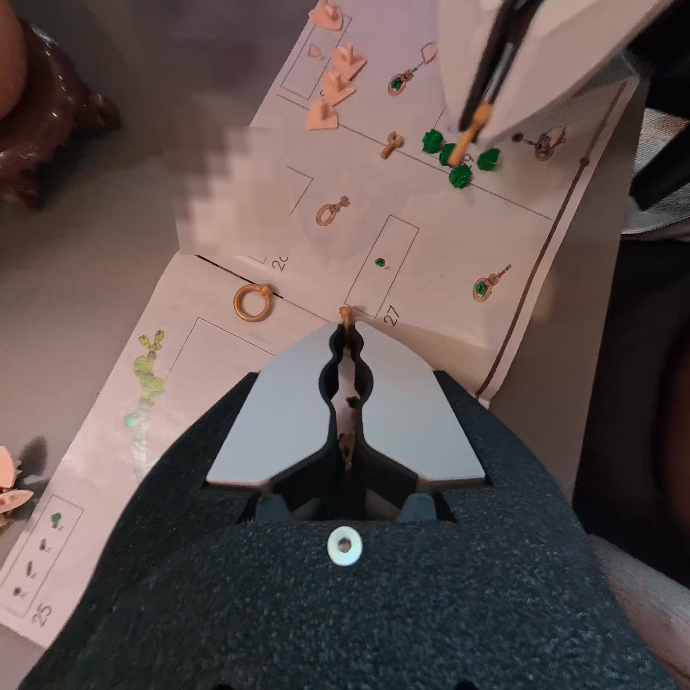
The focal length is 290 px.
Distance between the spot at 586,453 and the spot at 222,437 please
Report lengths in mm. 272 mm
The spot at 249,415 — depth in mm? 80 mm
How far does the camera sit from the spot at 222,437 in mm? 74 mm
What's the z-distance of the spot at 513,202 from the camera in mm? 152 mm
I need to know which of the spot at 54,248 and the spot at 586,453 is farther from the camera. The spot at 586,453
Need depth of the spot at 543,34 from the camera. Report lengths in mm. 65 mm
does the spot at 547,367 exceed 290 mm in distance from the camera Nope
